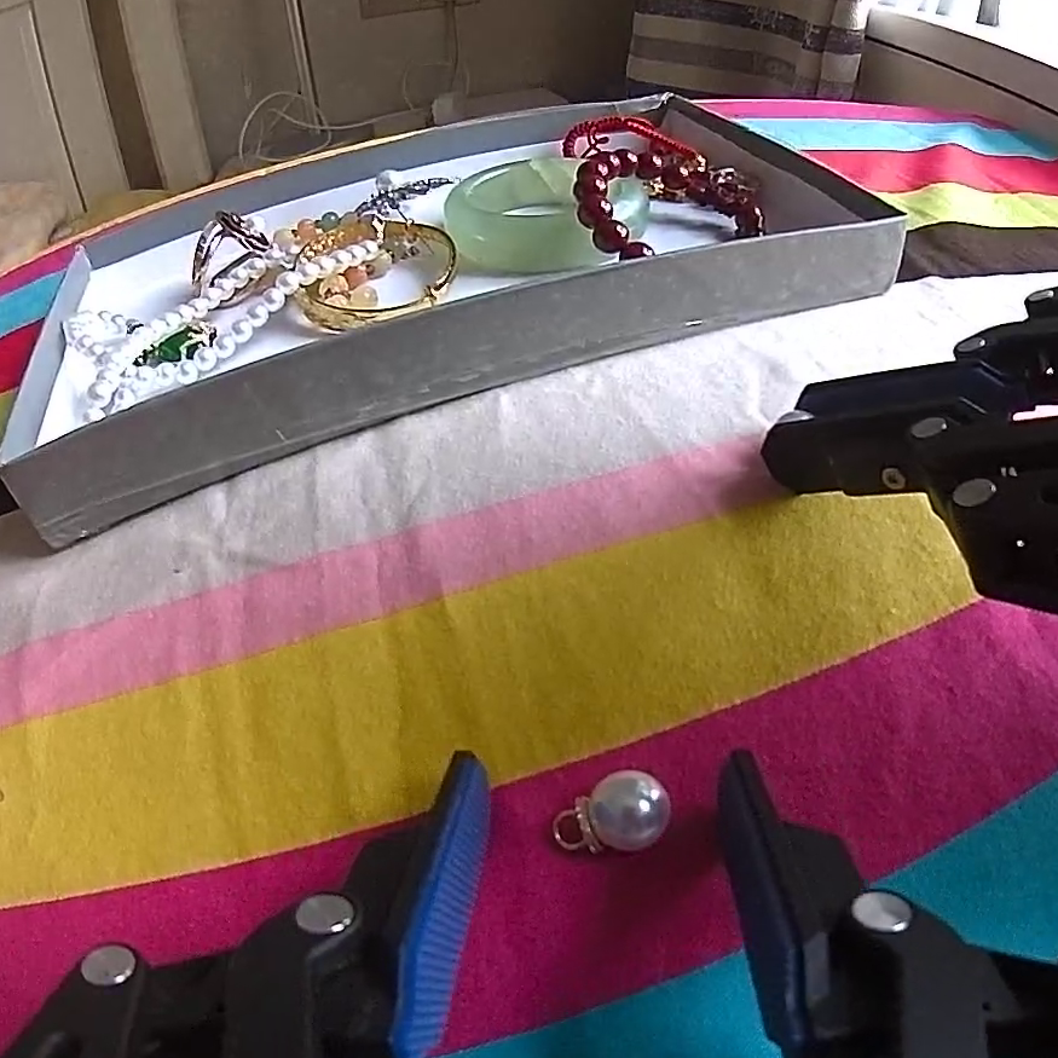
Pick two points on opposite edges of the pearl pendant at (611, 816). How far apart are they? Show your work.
Actual size ≈ 1.3 cm
Endpoints: (611, 774), (611, 850)
Apparent size = 850 − 774 = 76 px
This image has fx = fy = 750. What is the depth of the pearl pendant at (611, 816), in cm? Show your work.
Distance = focal length × actual size / apparent size = 750 × 1.3 / 76 = 12.8 cm
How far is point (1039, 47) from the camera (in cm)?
50.5
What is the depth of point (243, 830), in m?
0.12
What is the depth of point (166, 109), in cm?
74.5
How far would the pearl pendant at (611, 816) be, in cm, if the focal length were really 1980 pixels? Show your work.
Distance = focal length × actual size / apparent size = 1980 × 1.3 / 76 = 33.9 cm
